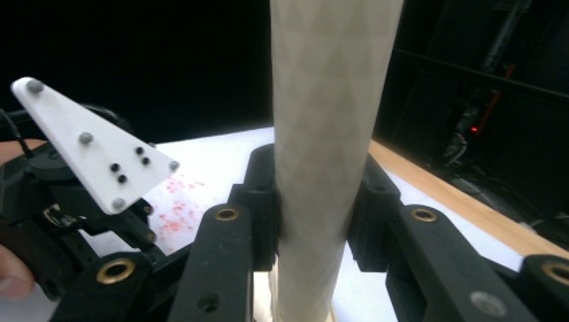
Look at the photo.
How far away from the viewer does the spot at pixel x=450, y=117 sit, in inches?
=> 63.3 inches
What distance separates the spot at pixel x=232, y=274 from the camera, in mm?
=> 55 millimeters
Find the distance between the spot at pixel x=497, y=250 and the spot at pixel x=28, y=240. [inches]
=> 16.6 inches
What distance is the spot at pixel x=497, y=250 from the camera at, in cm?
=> 32.7 centimeters
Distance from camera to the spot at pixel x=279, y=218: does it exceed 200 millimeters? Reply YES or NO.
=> NO
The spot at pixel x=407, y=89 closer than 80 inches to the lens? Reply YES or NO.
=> YES
